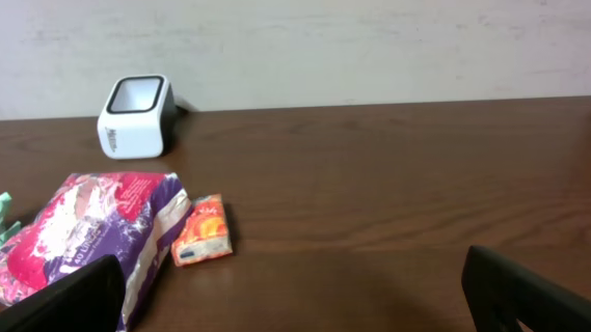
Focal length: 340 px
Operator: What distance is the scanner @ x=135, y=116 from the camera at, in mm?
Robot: That's 448mm.
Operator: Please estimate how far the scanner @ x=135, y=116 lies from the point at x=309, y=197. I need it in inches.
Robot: It's about 10.2in.
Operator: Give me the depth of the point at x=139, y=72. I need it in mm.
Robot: The depth is 570mm.
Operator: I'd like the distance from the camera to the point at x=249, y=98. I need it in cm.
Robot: Its depth is about 59.9cm.
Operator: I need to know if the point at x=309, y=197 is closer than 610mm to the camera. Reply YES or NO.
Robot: YES
